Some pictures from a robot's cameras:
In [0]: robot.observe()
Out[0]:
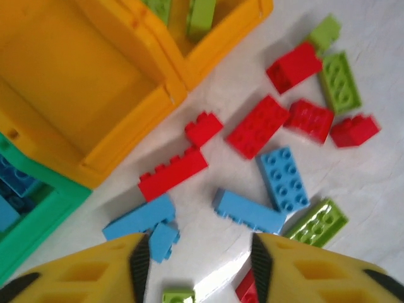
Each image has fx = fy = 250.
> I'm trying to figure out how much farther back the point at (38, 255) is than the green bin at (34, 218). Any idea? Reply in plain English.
4.0 cm behind.
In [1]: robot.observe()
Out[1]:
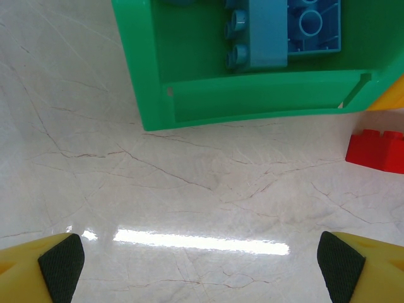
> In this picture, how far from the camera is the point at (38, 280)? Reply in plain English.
Approximately 6.8 cm.
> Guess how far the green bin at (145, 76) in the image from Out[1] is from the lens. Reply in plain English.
About 9.2 cm.
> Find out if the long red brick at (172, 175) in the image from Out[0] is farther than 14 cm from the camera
Yes.
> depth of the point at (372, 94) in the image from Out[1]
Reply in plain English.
It's 12.1 cm away.
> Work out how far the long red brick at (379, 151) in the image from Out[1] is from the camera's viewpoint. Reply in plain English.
14.9 cm.
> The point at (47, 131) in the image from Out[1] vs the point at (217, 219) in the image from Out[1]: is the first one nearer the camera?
Yes.
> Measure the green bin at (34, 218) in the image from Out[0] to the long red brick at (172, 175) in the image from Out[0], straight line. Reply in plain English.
Approximately 11.4 cm.
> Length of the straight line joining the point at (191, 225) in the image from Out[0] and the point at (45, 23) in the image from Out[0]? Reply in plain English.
Just about 24.7 cm.
